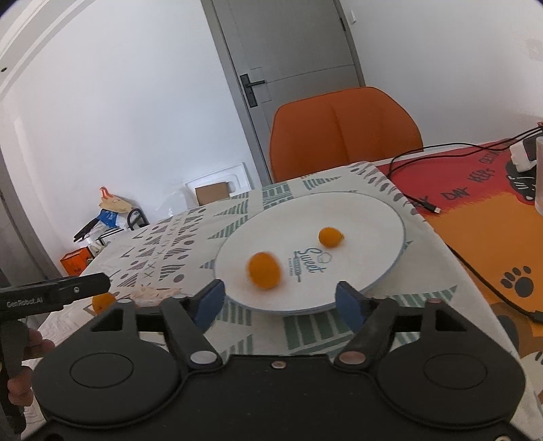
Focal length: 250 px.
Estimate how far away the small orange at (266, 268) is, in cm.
25.0
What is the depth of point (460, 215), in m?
0.276
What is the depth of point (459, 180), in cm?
34.9
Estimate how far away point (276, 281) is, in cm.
25.4
